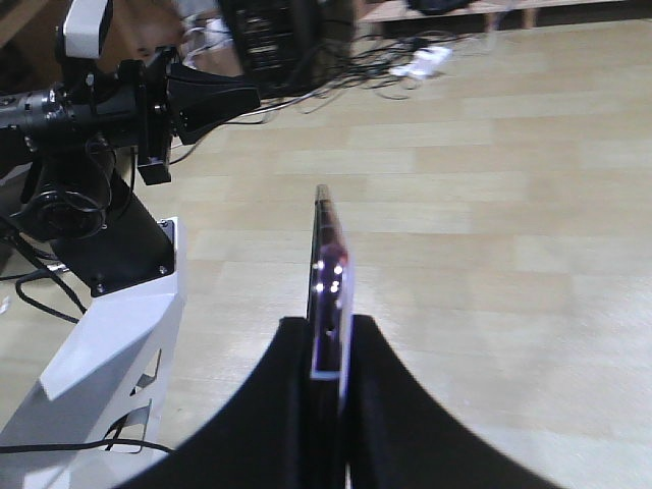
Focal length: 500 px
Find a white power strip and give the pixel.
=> <428, 60>
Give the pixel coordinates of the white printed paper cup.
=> no white printed paper cup in this image
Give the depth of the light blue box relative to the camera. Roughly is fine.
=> not in this picture
